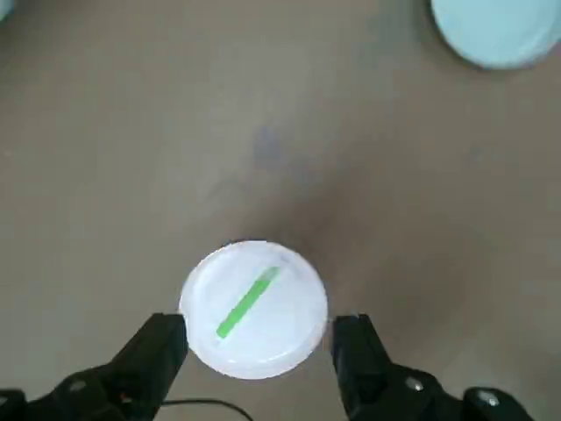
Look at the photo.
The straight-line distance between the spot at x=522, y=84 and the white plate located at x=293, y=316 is 0.417 m.
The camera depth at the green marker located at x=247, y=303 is 0.432 m.
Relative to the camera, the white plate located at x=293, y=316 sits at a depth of 0.437 m.
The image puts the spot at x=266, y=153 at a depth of 0.421 m.
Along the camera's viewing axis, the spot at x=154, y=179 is 0.416 m out.
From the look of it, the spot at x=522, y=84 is 0.429 m from the camera.
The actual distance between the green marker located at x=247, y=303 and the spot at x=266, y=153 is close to 0.191 m.
